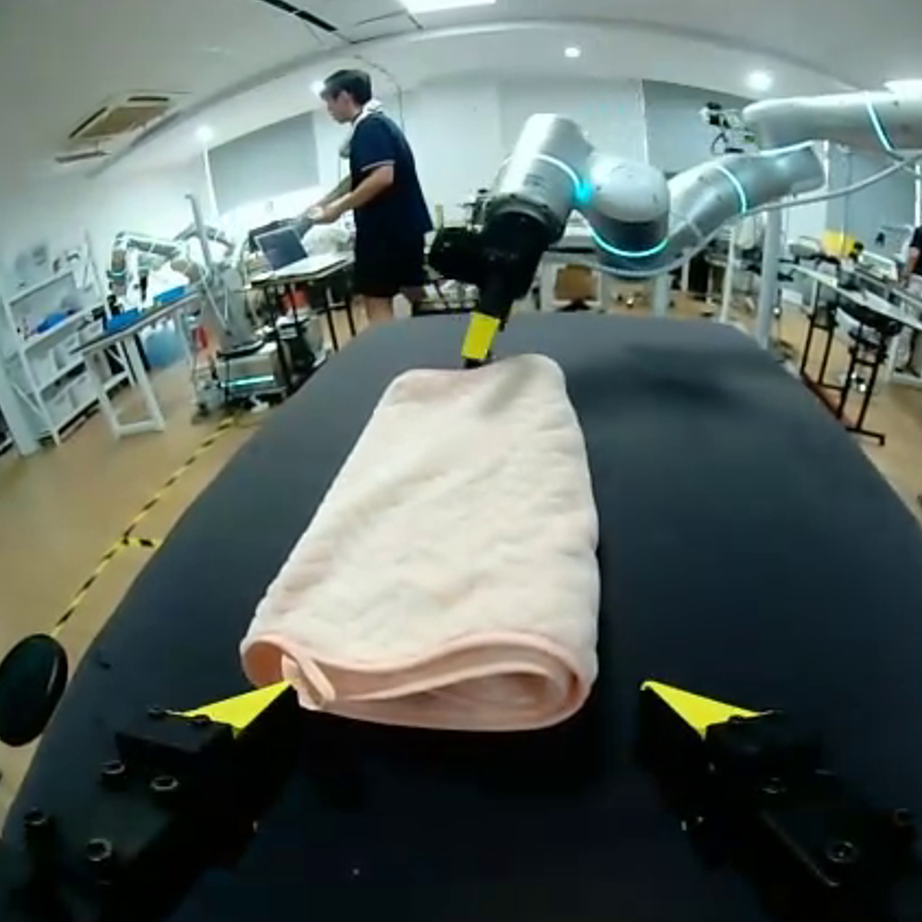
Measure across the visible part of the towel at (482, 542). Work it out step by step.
Actual span: about 16.9 cm
Opposite edges: (298, 542), (597, 542)
Apparent span = 597 - 298 = 299 px
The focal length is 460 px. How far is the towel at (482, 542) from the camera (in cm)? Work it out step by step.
Distance = focal length * actual span / apparent span = 460 * 16.9 / 299 = 26.0 cm
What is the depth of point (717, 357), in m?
0.55
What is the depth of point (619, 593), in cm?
26.3
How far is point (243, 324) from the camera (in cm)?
227.4
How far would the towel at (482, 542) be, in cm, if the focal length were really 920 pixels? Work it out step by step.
Distance = focal length * actual span / apparent span = 920 * 16.9 / 299 = 52.0 cm
